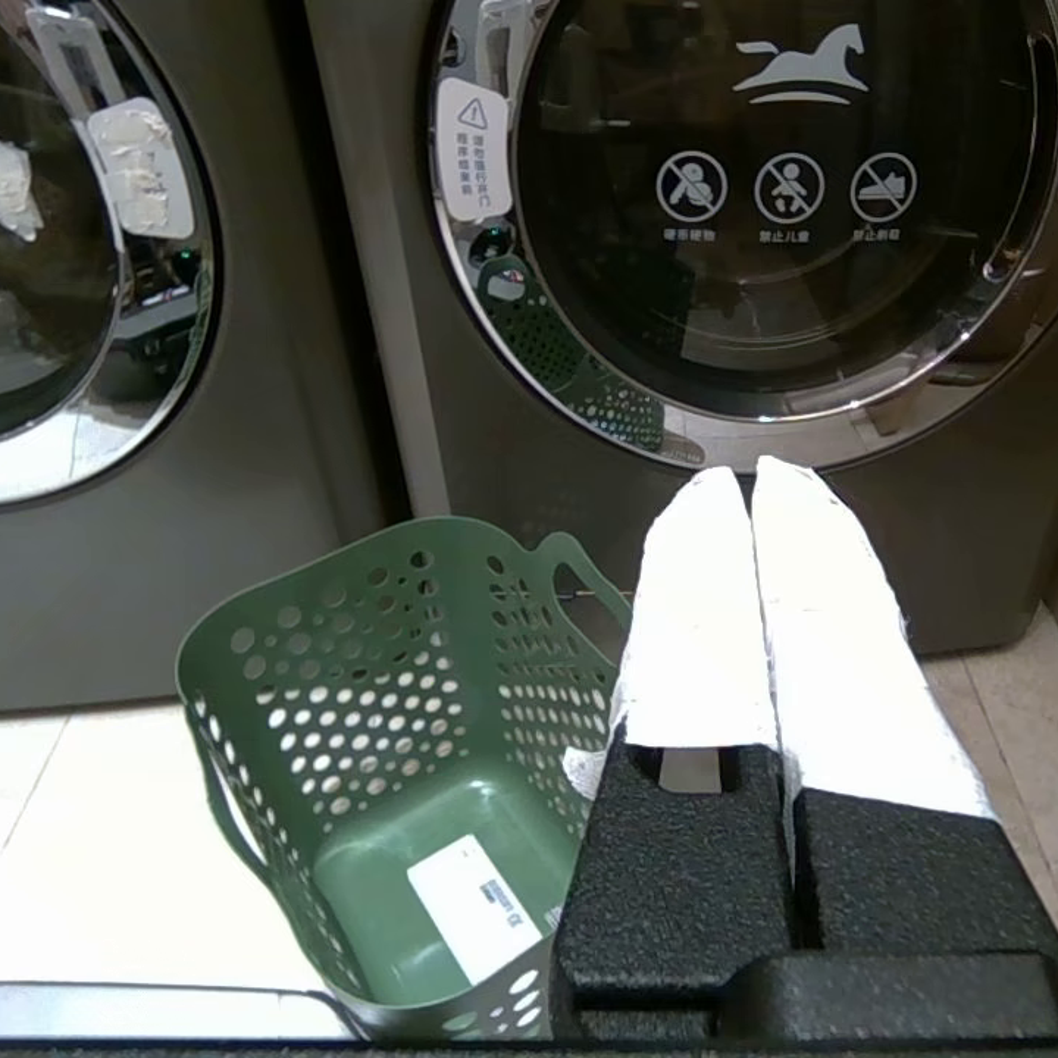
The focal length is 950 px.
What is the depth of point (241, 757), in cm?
73.4
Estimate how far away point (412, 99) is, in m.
0.64
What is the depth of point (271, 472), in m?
0.84
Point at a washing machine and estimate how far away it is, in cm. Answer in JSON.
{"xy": [760, 225], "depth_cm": 71.8}
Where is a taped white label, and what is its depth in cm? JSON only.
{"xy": [485, 927], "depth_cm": 82.1}
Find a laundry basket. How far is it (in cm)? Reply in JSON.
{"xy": [394, 685], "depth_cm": 84.4}
